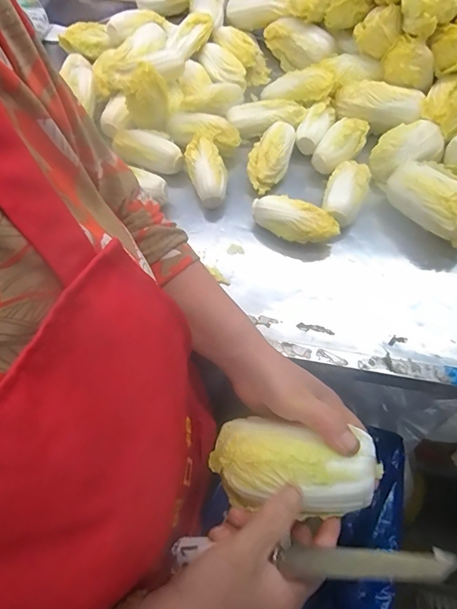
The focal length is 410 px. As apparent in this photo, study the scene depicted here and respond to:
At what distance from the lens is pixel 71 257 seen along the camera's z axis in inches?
7.81

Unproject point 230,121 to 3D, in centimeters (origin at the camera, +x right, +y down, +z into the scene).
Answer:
(0.4, -28.6, 64.0)

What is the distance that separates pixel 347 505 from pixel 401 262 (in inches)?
14.30

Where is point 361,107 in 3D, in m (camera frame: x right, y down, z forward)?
(0.206, -0.305, 0.632)

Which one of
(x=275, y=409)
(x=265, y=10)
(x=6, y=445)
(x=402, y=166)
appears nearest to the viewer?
(x=6, y=445)

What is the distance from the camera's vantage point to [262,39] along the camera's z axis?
791mm

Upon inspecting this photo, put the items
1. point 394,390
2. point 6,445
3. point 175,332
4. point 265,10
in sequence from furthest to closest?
point 394,390 > point 265,10 > point 175,332 > point 6,445

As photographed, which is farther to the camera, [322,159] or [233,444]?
[322,159]

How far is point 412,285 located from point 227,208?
0.914 feet

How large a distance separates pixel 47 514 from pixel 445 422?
33.21 inches

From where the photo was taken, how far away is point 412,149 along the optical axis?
58.6cm

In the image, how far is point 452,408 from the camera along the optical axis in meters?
0.815

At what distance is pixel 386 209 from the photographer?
60.4cm

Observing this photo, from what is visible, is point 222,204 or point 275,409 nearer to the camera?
point 275,409

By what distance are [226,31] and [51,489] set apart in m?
0.807

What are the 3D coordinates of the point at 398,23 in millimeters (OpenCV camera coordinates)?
(259, -429, 622)

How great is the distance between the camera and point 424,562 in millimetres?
249

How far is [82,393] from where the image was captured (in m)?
0.199

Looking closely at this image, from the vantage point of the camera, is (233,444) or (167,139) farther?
(167,139)

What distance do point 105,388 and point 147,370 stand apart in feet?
0.101

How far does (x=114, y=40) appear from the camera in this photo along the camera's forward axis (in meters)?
0.705

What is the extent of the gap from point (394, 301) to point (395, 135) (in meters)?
0.258

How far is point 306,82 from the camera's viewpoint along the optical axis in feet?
2.092
